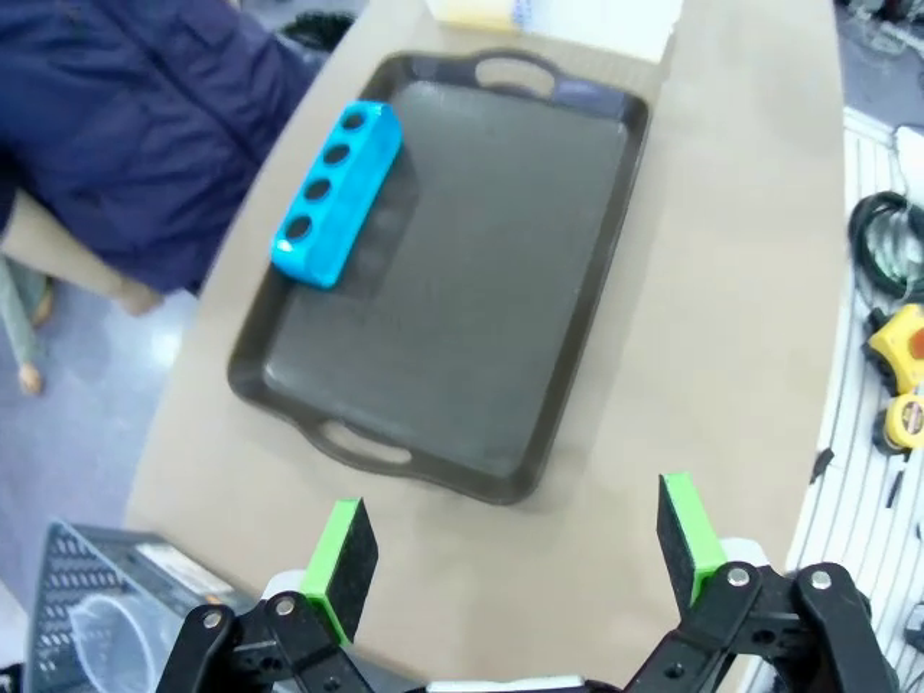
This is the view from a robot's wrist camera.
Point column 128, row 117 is 0.115 m above the table.
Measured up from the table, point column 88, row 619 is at 0.118 m.
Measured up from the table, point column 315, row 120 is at 0.000 m.
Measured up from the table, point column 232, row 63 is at 0.050 m.
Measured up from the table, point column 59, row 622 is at 0.095 m.
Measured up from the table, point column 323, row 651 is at 0.334 m.
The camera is 0.418 m above the table.
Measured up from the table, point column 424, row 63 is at 0.020 m.
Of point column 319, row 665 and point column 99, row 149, point column 99, row 149 is lower.
